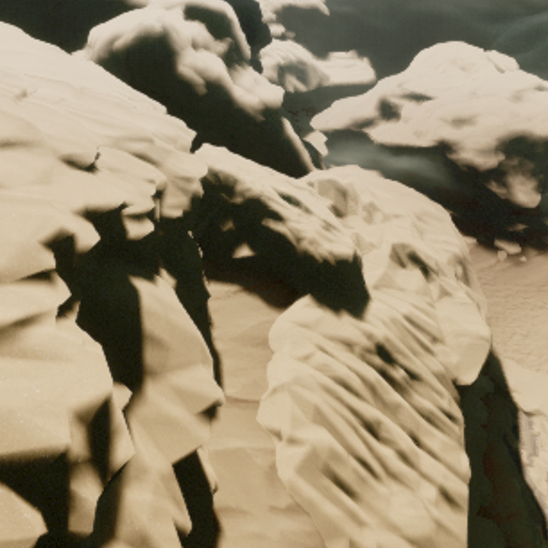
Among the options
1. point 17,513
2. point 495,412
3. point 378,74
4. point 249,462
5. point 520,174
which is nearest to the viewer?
point 17,513

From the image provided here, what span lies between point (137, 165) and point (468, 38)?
55023 mm

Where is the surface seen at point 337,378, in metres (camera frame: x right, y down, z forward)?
(1.36, 2.34, 13.95)

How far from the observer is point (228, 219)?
52.6ft

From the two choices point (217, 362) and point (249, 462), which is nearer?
point (249, 462)

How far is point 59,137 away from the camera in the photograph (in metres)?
9.43

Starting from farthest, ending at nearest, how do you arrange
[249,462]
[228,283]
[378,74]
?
[378,74] > [228,283] > [249,462]

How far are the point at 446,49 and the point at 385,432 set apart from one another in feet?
116

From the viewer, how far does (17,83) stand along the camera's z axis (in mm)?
9983

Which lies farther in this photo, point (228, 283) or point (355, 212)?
point (355, 212)

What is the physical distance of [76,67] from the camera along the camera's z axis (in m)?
14.8

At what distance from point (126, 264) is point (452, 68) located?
35.9 meters

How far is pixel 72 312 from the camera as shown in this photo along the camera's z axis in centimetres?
724

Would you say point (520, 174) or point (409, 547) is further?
point (520, 174)

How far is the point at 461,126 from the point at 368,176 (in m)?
13.3

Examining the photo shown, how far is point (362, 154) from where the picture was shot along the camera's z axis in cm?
3814

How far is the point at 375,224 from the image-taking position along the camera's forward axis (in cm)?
1999

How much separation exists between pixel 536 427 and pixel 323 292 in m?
9.18

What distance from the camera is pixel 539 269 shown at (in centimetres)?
2915

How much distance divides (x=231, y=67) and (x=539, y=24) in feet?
161

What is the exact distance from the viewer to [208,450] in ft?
36.1

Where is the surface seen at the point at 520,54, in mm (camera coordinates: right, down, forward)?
(26856, -24729, 66165)

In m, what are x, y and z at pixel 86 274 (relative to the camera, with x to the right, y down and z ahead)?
(-2.98, 0.00, 8.78)
